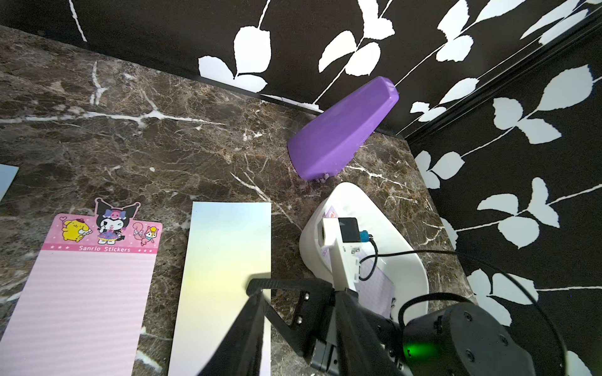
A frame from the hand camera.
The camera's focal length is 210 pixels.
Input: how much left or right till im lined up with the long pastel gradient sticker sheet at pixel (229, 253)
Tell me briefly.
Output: About 73mm to the left.
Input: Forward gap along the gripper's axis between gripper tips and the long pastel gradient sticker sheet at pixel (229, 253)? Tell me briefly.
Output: Around 112mm forward.
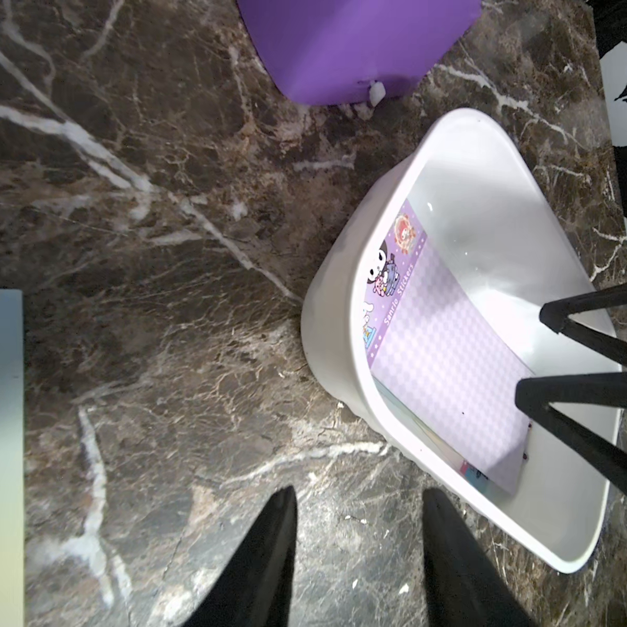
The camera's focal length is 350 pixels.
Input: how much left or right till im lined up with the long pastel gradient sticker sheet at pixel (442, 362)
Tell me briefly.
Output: About 60mm to the right.
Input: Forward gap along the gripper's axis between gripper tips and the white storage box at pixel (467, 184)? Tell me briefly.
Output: Around 152mm forward.
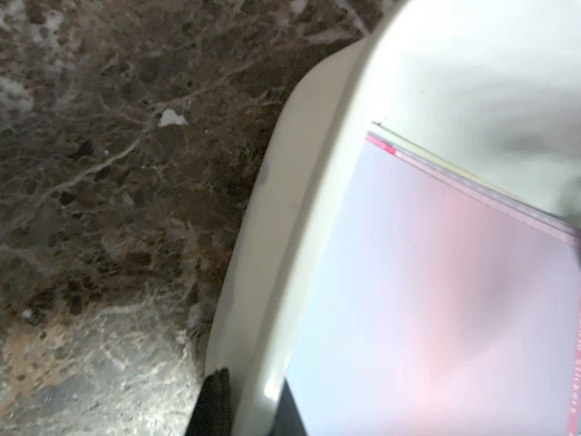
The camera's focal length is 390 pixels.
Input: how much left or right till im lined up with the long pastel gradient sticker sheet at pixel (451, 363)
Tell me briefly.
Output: About 84mm to the right.
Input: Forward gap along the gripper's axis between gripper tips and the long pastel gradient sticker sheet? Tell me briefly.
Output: Around 40mm forward.
